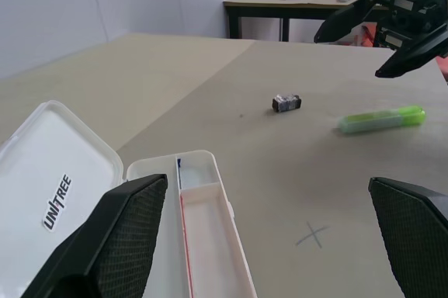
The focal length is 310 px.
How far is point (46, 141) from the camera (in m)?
0.21
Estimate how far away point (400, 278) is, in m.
0.08
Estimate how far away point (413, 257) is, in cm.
7.7
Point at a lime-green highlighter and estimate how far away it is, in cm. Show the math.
Location: (383, 119)
Edges: (337, 126), (424, 114)
Span in the image = sqrt((424 - 337)^2 + (126 - 114)^2) = 88 px
Real span: about 11.2 cm
Distance = focal length * real span / span in the image = 310 * 11.2 / 88 = 39.5 cm
